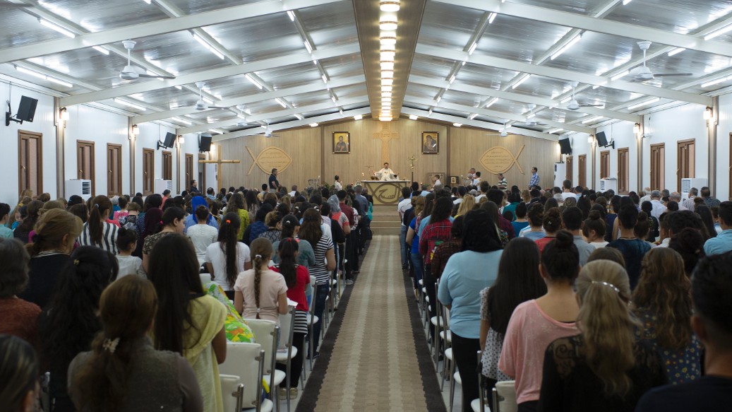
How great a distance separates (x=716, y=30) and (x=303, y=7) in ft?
20.6

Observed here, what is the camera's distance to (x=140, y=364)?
222cm

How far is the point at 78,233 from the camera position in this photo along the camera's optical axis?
3.91 m

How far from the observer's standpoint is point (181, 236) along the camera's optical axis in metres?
2.89

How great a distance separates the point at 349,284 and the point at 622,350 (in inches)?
391

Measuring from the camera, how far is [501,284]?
349 centimetres

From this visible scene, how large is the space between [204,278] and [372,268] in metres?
9.40

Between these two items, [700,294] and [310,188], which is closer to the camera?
[700,294]

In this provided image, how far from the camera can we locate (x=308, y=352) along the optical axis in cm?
738

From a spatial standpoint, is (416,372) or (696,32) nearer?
(416,372)

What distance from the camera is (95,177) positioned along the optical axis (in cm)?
1717

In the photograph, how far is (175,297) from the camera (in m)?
2.77

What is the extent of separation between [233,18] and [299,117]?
17.0 meters

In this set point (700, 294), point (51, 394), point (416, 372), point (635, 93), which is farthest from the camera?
point (635, 93)

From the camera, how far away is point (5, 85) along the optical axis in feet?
42.2

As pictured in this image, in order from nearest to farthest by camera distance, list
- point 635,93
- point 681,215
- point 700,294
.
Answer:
point 700,294
point 681,215
point 635,93

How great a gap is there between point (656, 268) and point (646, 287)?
89mm

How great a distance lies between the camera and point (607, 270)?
102 inches

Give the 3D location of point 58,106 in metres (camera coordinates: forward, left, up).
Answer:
(15.10, 6.62, 2.15)

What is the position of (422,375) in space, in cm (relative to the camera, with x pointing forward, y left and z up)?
(662, -53, -160)

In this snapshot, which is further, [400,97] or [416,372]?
[400,97]

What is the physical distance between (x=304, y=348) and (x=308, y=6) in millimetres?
6371

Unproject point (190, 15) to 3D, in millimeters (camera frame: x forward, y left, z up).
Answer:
(10786, 2695, 2935)
